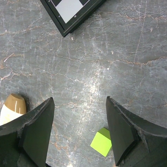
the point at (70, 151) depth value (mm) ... 248
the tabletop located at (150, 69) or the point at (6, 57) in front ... tabletop located at (150, 69)
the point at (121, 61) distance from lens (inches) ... 8.4
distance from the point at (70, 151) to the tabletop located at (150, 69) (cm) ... 17.7
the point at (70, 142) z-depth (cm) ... 24.7
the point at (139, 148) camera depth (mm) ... 64
